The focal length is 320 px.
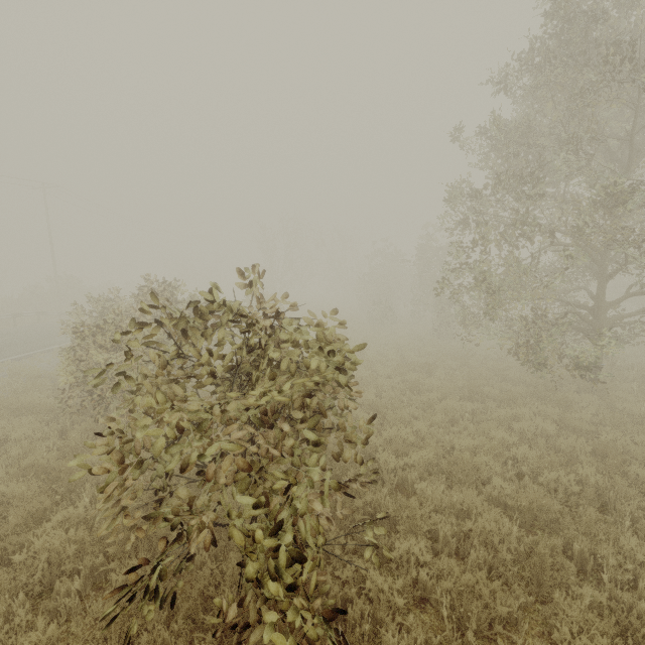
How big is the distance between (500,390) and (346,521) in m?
7.93

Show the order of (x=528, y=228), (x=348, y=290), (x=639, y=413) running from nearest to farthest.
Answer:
(x=639, y=413) < (x=528, y=228) < (x=348, y=290)

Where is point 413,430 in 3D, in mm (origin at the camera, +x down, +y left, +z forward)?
(2504, -2108, 7453)

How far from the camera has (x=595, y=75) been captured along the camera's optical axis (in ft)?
21.7

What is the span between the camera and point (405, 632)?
11.3ft

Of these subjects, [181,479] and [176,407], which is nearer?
[176,407]

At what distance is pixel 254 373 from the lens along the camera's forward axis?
3.52m

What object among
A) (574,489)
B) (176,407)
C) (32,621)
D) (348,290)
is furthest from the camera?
(348,290)

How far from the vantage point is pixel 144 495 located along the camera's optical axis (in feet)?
16.7

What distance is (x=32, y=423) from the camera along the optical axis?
768 cm

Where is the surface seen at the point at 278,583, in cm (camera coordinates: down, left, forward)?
(196, 33, 243)

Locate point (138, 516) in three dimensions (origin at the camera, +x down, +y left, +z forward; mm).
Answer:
(2441, 2315, 4059)

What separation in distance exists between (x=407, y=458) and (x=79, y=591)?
5.45 m

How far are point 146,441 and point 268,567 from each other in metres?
1.53

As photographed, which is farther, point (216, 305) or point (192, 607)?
point (192, 607)

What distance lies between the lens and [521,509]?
5.00 m

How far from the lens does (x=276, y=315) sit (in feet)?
12.1

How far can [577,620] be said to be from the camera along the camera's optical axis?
337 cm

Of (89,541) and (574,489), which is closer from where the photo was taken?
(89,541)

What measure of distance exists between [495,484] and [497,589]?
2426 millimetres

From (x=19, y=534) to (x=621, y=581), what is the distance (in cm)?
807

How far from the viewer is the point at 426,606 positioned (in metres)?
3.87
